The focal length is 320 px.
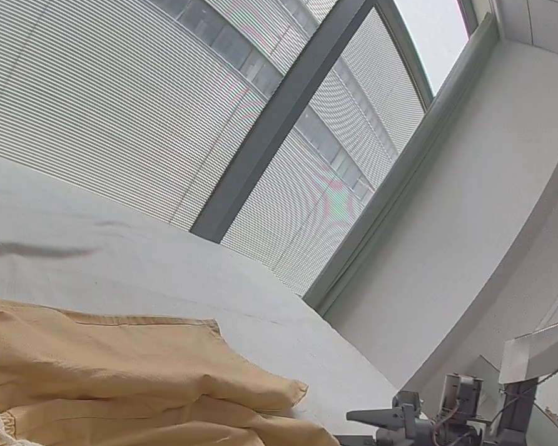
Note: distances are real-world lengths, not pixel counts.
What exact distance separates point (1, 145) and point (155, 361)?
1013 millimetres

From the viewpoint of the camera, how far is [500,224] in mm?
1753

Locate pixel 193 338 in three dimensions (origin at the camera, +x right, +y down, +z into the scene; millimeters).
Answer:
(-130, 176, 463)

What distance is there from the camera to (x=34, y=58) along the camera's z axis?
828 millimetres

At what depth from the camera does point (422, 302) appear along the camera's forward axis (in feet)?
6.059

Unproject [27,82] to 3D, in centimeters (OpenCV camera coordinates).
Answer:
(-74.8, -50.7, 83.9)

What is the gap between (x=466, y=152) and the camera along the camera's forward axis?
199.3 centimetres

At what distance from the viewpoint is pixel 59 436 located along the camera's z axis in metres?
0.156

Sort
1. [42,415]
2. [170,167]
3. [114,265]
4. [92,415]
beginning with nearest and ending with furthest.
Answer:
1. [42,415]
2. [92,415]
3. [114,265]
4. [170,167]

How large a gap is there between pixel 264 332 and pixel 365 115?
1.410m

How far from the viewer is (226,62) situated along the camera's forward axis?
4.129 feet

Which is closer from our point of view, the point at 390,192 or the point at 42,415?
the point at 42,415

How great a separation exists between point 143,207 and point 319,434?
3.785ft

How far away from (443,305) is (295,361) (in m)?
1.442

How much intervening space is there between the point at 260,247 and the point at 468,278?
3.928 ft

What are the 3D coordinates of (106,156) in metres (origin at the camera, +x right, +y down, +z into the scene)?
(-0.612, -0.276, 1.102)

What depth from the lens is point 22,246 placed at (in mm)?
393

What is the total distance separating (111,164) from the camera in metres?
1.131

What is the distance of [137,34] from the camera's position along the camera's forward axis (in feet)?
3.335

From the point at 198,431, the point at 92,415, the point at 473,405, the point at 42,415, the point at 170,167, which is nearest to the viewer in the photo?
the point at 42,415

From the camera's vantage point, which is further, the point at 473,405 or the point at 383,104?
the point at 383,104

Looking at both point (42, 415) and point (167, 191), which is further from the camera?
point (167, 191)

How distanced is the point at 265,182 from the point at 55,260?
3.806 ft
